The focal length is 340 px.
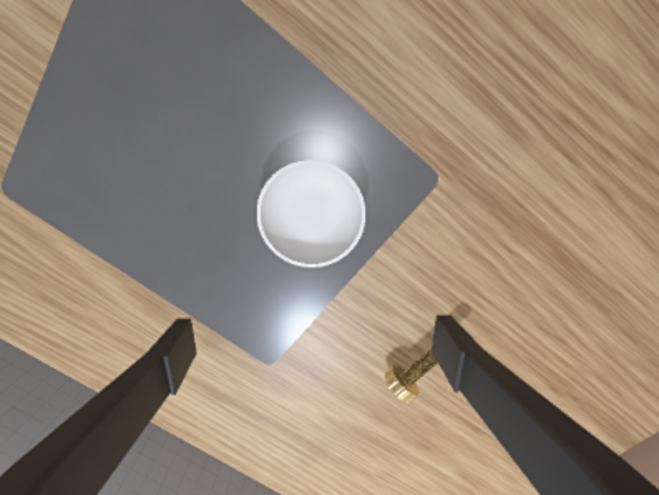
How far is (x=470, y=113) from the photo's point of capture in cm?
28.9

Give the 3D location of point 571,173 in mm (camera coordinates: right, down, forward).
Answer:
(203, -61, 305)

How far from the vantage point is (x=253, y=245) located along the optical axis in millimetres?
324

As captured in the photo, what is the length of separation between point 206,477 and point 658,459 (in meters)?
0.64

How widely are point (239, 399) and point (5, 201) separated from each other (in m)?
0.31

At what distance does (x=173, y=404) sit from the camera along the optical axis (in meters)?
0.39

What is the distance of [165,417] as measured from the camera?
1.297ft

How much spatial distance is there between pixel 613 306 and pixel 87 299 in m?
0.54

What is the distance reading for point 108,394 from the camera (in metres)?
0.08

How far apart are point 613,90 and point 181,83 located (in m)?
0.34

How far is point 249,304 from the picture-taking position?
0.34 metres

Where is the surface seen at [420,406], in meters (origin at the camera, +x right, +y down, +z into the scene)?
(0.103, 0.184, 0.388)

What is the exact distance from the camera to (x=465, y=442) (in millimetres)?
406

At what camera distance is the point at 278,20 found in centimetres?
26.6
